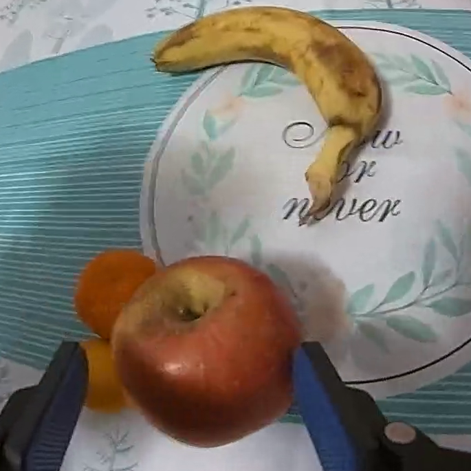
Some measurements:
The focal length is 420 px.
Question: Of the two ends of the x-interval covering the red apple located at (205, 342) and the yellow fruit located at (106, 395), which, right or left, is set by the red apple?
Answer: Right

Question: If the image is turned a quarter turn counterclockwise, does the red apple end up lower or higher than the yellow fruit located at (106, 395)?
Answer: Higher

